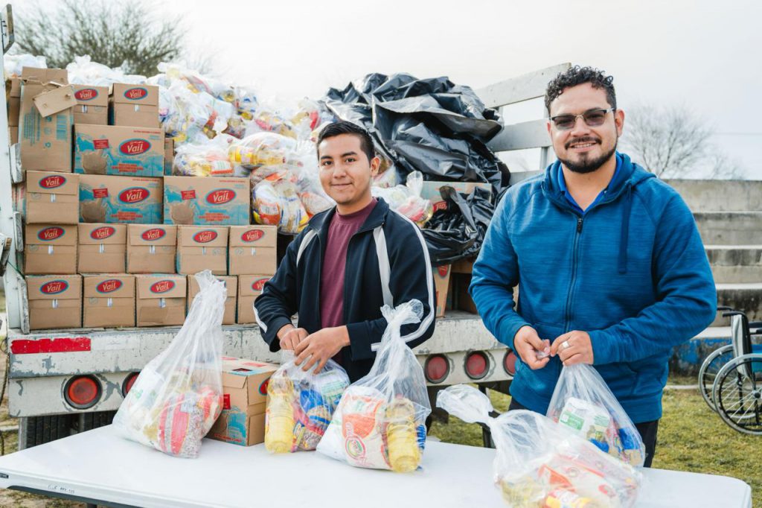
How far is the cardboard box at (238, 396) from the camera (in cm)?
217.2
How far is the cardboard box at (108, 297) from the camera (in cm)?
312.1
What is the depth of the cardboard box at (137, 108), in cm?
371.1
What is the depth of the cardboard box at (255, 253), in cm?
342.2
